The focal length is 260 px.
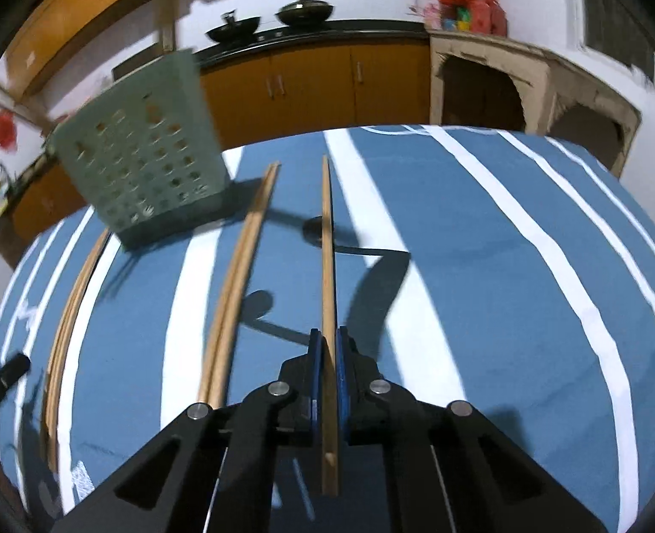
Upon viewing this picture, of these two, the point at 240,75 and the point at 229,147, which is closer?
the point at 240,75

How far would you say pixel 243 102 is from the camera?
108.7cm

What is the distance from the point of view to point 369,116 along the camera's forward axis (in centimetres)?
124.4

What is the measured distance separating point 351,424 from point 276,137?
4.752 ft

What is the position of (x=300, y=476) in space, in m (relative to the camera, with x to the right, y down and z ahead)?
(-0.012, 0.094, 0.090)

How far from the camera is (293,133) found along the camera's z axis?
4.189 feet

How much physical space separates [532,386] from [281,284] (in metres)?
0.162

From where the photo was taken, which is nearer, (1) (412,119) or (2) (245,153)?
(2) (245,153)

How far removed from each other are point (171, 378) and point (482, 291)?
19.4 cm

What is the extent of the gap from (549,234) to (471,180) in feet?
0.305

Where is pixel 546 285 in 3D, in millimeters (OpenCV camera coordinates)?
(153, 12, 136)

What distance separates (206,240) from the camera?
0.650 ft

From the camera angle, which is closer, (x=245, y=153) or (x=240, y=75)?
(x=245, y=153)

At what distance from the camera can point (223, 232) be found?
20.2cm

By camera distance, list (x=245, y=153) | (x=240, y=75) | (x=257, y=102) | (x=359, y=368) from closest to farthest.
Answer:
(x=359, y=368), (x=245, y=153), (x=240, y=75), (x=257, y=102)

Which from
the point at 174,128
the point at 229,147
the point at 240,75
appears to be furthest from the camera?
the point at 229,147

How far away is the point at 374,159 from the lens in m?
0.252

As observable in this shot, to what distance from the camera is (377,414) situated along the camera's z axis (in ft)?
0.215

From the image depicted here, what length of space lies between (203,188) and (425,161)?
8.42 inches

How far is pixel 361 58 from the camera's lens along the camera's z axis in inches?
38.66

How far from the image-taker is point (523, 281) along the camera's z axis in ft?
0.464

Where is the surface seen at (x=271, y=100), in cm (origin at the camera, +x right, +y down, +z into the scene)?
(-28.0, -83.1, 111.0)

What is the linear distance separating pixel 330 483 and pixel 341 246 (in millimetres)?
141
